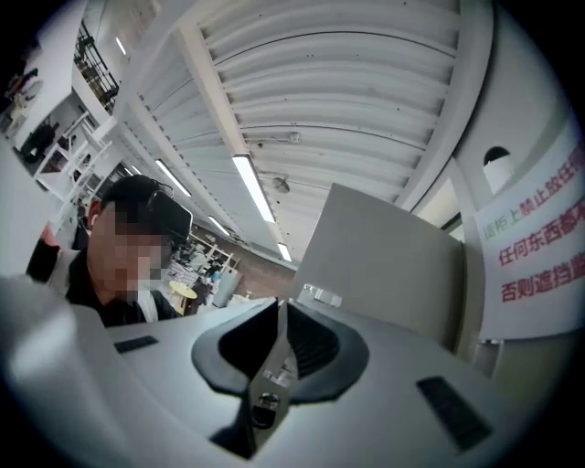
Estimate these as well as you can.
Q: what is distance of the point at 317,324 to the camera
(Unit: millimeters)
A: Estimated at 70 mm.
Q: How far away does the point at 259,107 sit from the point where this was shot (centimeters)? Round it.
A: 104 cm.
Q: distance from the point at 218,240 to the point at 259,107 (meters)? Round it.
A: Estimated: 5.45 m.
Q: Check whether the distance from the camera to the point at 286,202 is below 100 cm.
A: no
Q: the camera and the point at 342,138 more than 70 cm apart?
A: yes
